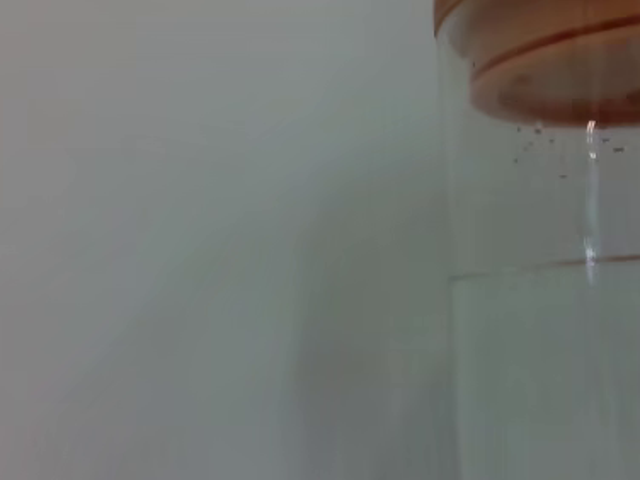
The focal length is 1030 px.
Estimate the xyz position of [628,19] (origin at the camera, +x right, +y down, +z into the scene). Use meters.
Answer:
(0.076, -0.054, 0.260)

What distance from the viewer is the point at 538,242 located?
270 mm

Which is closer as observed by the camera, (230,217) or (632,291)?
(632,291)

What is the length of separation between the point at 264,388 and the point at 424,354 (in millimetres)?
64

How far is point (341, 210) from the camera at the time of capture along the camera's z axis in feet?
1.319

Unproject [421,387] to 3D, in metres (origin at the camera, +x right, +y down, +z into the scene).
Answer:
(0.039, 0.057, 0.400)

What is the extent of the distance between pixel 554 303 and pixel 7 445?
0.680 ft

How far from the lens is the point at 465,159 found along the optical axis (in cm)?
29.5

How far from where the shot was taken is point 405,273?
404 mm

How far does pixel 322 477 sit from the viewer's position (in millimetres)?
388

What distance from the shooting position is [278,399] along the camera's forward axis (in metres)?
0.388

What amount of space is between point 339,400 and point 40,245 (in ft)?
0.409

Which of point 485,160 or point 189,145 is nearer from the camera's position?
point 485,160

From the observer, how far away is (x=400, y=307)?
402 mm

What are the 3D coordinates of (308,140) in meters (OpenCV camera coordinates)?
(-0.004, -0.038, 0.403)

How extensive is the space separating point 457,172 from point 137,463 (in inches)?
6.52

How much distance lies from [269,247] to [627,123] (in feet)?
0.542

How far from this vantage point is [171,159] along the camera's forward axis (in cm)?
39.2

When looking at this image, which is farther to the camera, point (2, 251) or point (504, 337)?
point (2, 251)

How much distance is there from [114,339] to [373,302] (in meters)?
0.099

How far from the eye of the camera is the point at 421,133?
0.411m
